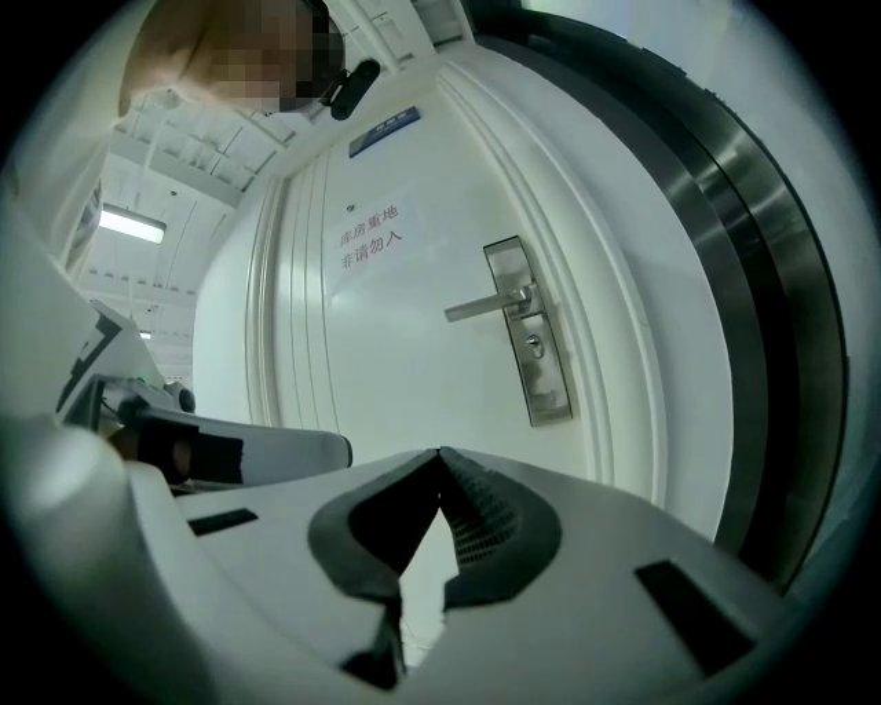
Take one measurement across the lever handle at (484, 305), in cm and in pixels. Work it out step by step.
Actual span ≈ 13.2 cm
Edges: (445, 315), (532, 293)
Span in pixels = √((532 - 445)² + (315 - 293)²) = 90 px
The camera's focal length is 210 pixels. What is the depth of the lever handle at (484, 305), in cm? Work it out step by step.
Distance = focal length · actual span / span in pixels = 210 · 13.2 / 90 = 30.8 cm
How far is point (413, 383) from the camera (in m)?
0.399
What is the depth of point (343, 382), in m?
0.466
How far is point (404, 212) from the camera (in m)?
0.444
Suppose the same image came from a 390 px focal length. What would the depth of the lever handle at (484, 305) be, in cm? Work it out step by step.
Distance = focal length · actual span / span in pixels = 390 · 13.2 / 90 = 57.2 cm
